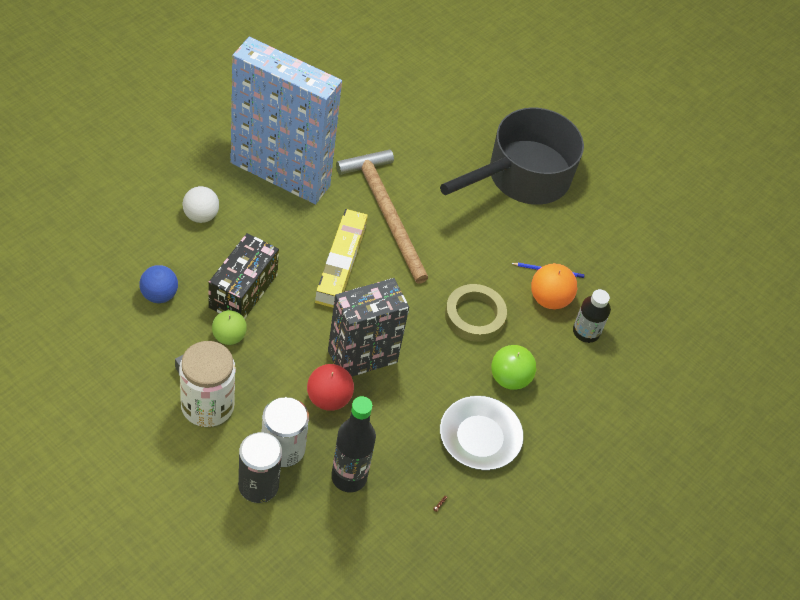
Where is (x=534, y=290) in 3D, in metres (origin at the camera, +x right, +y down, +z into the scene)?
(0.244, -0.017, 2.382)

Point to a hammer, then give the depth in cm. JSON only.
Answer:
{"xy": [385, 205], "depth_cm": 248.0}

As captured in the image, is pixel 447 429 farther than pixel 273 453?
Yes

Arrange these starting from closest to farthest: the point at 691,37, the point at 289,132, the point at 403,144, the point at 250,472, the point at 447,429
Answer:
the point at 250,472, the point at 447,429, the point at 289,132, the point at 403,144, the point at 691,37

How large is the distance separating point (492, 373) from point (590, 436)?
0.200m

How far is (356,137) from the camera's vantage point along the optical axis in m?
2.603

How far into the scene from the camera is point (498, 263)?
8.080 ft

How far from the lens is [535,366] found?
89.61 inches

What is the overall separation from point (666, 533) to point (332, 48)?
3.992 feet

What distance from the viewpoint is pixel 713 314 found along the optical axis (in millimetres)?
2453

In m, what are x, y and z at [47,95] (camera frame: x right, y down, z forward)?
(-0.689, -0.400, 2.572)

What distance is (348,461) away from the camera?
6.791 feet

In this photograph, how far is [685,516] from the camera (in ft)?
7.220

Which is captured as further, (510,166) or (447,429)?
(510,166)

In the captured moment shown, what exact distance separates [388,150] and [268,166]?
0.243m

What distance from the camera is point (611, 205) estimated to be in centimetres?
257.8

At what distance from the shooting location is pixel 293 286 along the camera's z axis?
2378 millimetres

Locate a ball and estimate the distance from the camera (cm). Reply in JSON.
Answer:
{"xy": [200, 204], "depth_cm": 238.5}

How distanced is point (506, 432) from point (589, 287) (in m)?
0.369
